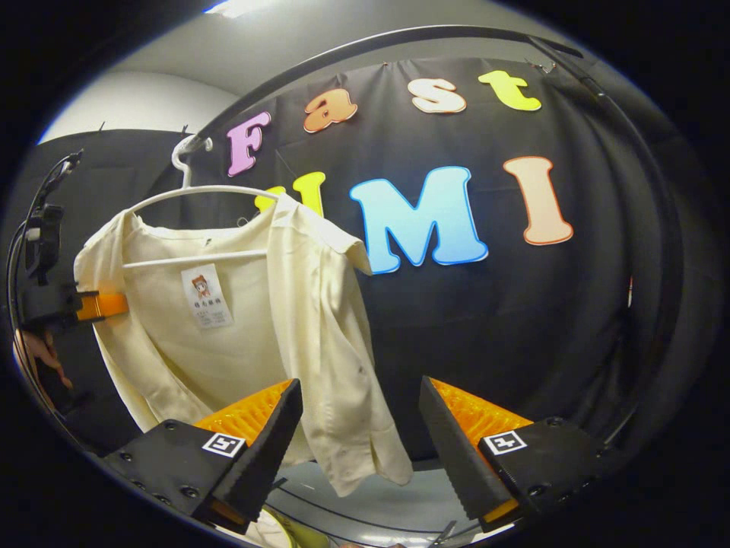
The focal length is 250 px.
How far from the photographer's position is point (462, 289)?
25.26 inches

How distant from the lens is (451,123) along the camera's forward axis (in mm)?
590

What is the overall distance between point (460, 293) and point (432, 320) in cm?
12.2

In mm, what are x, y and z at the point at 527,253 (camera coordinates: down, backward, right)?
(-67, -573, 457)

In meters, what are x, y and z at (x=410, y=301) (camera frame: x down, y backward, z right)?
(0.088, -0.686, 0.130)

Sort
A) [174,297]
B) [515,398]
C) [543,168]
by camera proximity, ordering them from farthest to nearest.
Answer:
[515,398] → [543,168] → [174,297]

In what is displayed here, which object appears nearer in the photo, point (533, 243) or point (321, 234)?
point (321, 234)

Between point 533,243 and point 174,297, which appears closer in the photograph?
point 174,297

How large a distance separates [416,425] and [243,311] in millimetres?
850

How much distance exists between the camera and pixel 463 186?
23.84 inches

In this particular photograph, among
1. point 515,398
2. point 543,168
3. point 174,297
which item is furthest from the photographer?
point 515,398

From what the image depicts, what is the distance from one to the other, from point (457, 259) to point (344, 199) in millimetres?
393

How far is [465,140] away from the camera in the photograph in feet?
1.919

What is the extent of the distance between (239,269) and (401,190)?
21.47 inches

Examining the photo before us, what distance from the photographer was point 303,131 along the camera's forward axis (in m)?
0.751

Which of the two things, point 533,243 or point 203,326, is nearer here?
point 203,326

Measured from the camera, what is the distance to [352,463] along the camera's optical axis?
26.8 cm

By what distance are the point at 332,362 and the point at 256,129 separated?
1.079 metres

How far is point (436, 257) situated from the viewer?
65.0cm

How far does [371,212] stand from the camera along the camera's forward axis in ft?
2.269

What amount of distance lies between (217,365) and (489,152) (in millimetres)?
848

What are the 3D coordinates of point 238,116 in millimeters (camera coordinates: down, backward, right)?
(-878, -824, -611)

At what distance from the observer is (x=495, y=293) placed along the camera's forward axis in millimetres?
616
